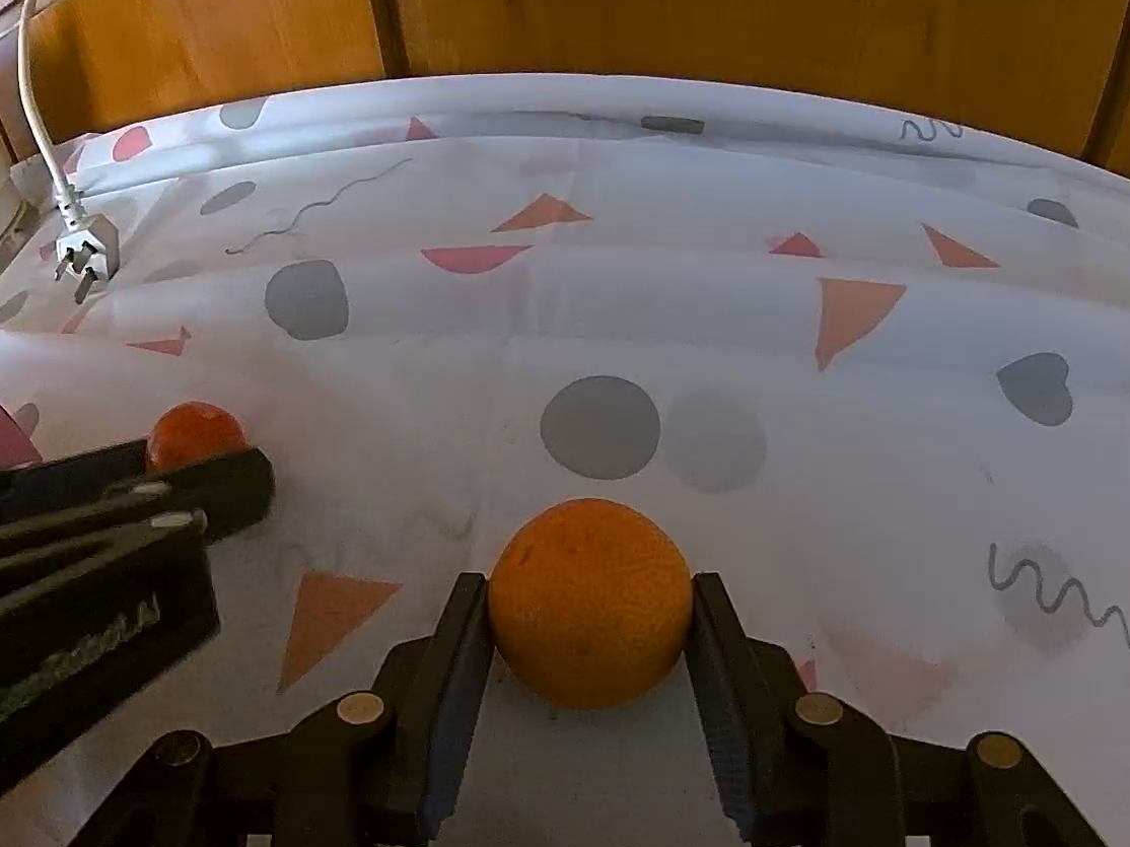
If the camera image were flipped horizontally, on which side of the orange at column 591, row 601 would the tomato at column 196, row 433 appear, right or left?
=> Right.
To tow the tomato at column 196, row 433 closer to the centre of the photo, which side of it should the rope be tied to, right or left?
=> Right.
